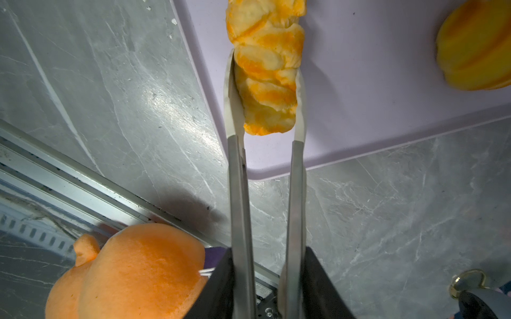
- Whether the big orange plush toy near 141,279 is to the gripper's right. True or false?
- False
- In which direction and by how much should the end effector translate sideways to align with the lilac tray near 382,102?
- 12.6 centimeters right
- Report the distance the big orange plush toy near 141,279 lies ahead of the fingertips along the gripper's heading.
- About 3.5 centimeters
- How far off is the twisted long roll near 265,31 from the hand's fingertips?
- About 13.1 centimeters
- How far must you still advance to be level with the lilac tray?
- About 13.4 centimeters
